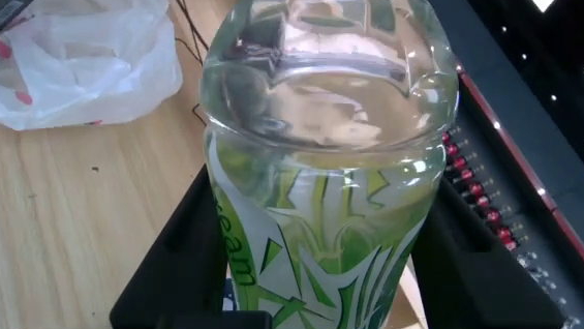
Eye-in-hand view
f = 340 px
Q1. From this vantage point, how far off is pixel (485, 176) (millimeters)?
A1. 1767 millimeters

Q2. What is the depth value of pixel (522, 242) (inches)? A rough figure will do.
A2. 67 inches

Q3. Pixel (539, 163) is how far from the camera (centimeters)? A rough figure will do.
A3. 177 centimeters

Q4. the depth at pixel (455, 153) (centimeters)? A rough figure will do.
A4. 180 centimeters

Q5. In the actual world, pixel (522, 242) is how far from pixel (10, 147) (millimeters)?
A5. 2035 millimeters

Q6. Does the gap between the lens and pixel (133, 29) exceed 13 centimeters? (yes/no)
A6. Yes

